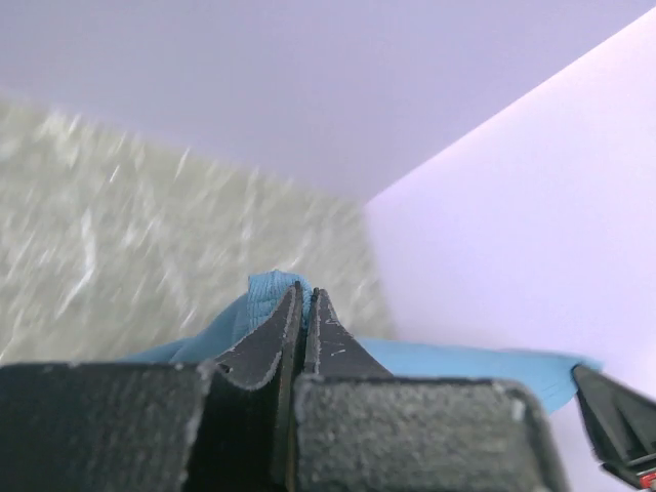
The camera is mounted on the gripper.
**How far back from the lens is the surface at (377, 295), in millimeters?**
941 mm.

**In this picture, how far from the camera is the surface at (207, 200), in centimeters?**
71.6 cm.

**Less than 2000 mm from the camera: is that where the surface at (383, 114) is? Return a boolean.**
True

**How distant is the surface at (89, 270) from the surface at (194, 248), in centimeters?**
16.2 cm.

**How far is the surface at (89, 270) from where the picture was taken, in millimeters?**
532 mm.

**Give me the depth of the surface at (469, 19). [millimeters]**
618 mm.

